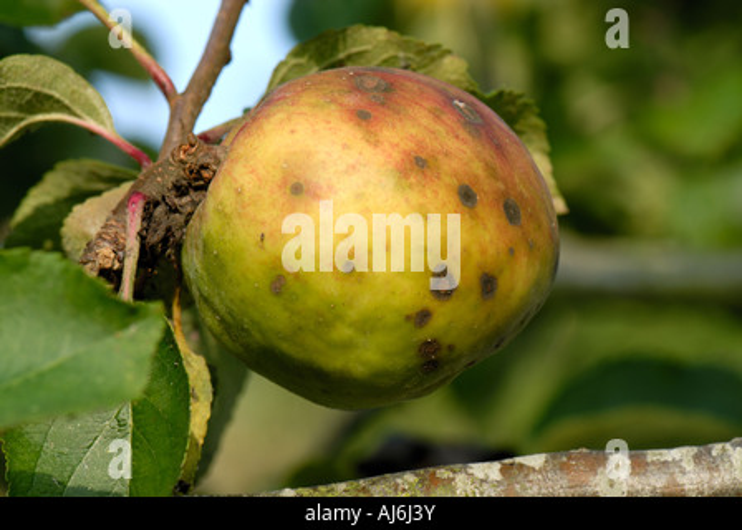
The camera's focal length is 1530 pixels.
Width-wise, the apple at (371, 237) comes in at 0.069 m.
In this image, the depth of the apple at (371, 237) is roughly 0.274 m.
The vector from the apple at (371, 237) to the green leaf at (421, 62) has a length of 0.073 m.
